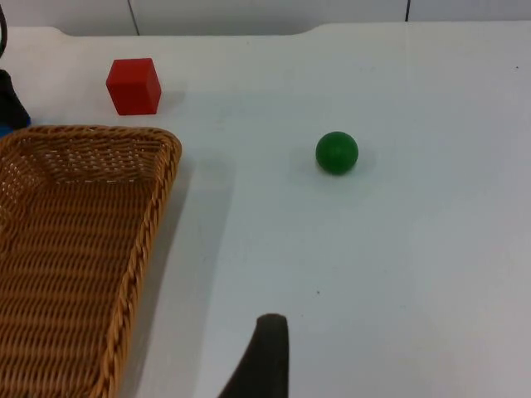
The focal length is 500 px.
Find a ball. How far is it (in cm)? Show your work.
Pixel: (338, 152)
Edge pixels: (336, 131), (336, 175)
Size in the image = 175 − 131 = 44 px
True size ≈ 4.5 cm
Depth = focal length × true size ÷ size in the image = 500 × 4.5 ÷ 44 = 51.1 cm
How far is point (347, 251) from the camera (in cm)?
47.3
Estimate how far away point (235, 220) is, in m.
0.509
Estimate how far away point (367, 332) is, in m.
0.420
